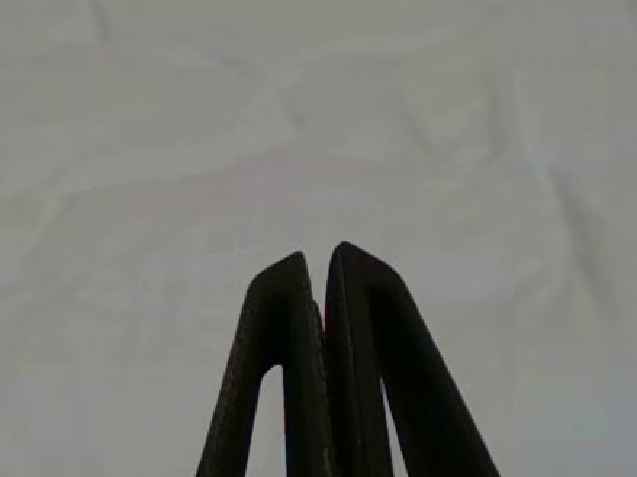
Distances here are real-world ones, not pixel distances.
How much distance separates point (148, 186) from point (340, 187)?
117 millimetres

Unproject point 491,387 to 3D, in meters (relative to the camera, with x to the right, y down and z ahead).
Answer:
(0.080, 0.071, 0.450)

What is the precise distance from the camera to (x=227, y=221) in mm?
551

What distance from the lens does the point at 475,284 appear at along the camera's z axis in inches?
20.11

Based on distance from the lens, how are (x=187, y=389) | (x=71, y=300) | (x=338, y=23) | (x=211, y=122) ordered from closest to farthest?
(x=187, y=389)
(x=71, y=300)
(x=211, y=122)
(x=338, y=23)

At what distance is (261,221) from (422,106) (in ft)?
0.549

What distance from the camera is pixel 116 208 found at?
557 millimetres

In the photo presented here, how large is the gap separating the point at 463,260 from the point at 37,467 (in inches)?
9.97

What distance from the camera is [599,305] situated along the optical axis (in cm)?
50.1

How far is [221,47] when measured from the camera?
2.376 feet

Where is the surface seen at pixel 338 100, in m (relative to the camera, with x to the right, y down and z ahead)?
(0.012, -0.093, 0.660)

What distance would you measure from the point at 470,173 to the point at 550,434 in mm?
209

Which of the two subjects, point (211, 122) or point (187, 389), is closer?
point (187, 389)

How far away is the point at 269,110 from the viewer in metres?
0.649

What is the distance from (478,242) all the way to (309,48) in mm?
251

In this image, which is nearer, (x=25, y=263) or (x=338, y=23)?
(x=25, y=263)

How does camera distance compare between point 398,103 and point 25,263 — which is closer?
point 25,263

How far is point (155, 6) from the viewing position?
0.776m

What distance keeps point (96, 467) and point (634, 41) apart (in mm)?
532

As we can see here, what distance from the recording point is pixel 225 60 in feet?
2.322

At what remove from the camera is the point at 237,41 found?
0.729 m

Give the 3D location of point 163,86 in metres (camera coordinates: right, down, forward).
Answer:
(-0.112, -0.108, 0.675)

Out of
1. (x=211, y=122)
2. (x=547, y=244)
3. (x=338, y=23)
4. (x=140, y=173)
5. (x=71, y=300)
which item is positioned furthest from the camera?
(x=338, y=23)
